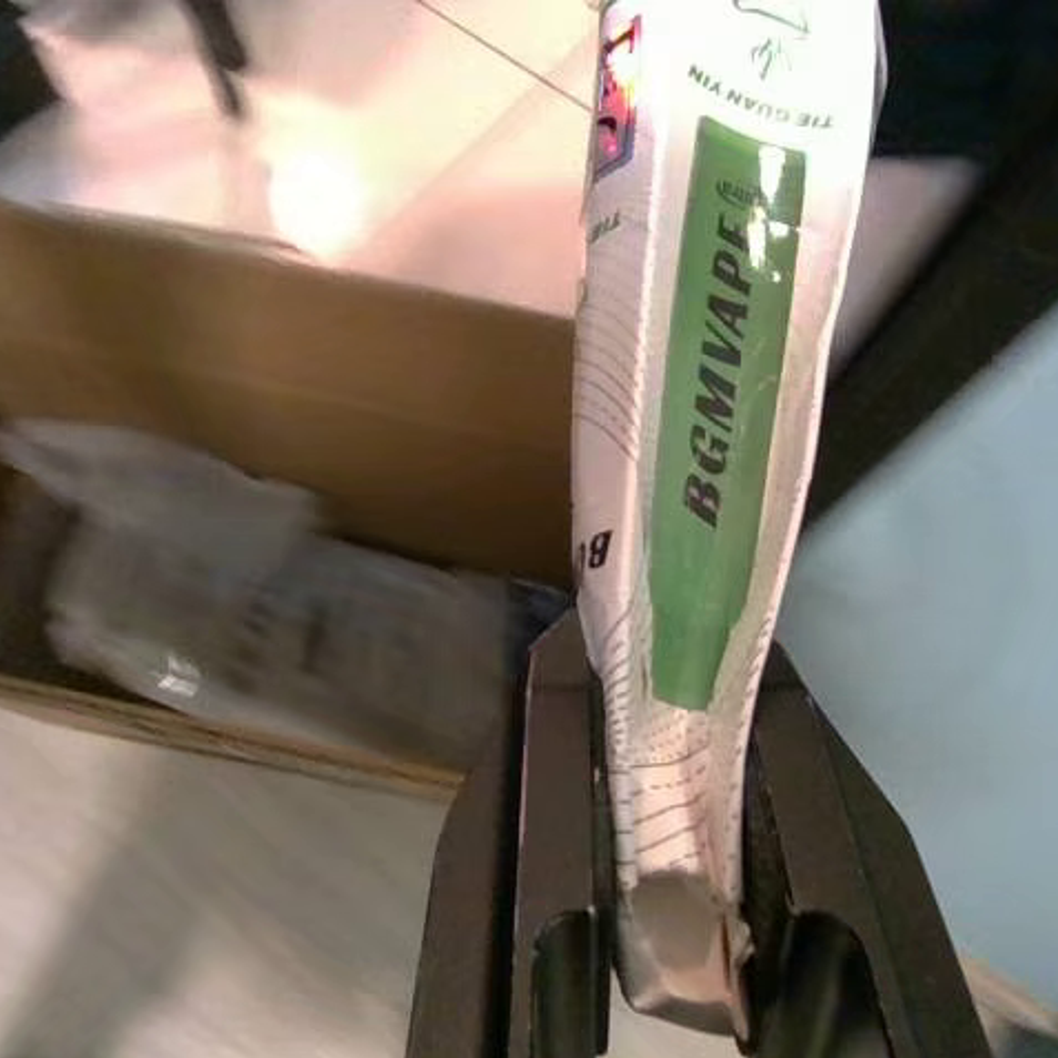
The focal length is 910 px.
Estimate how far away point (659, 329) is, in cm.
6.9
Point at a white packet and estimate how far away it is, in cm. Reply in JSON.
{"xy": [733, 131], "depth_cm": 6.9}
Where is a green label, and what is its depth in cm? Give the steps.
Location: (748, 182)
Edge pixels: (680, 705), (753, 140)
Span in the image = √((753 − 680)² + (705 − 140)²) = 570 px
Actual span ≈ 4.4 cm
Depth = focal length × actual span / span in the image = 910 × 4.4 / 570 = 7.0 cm
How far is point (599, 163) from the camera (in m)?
0.073
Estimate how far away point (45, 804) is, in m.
0.671
